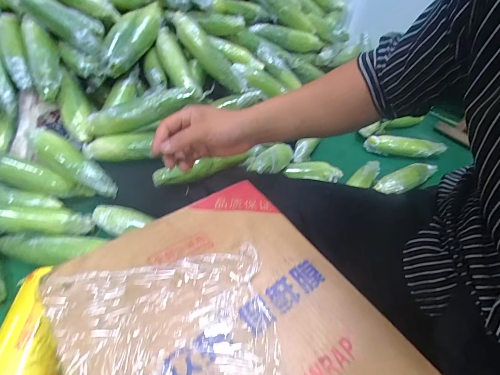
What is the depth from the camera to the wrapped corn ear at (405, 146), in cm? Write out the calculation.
Edges: (363, 143), (446, 149)
True size parallel to the image plane: about 24.1 cm
Size in the image = sqrt((446 - 363)^2 + (149 - 143)^2) = 83 px
Focal length: about 300 px
Distance from the camera = focal length * true size / size in the image = 300 * 24.1 / 83 = 87.1 cm
